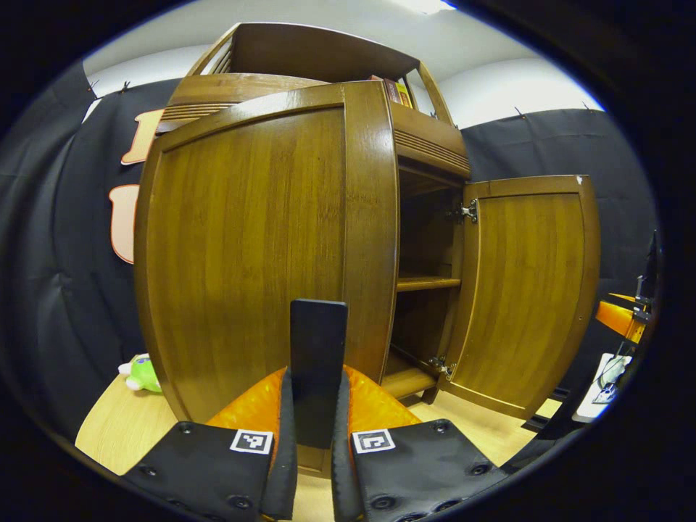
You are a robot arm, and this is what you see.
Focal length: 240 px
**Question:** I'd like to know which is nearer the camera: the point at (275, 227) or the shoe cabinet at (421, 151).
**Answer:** the point at (275, 227)

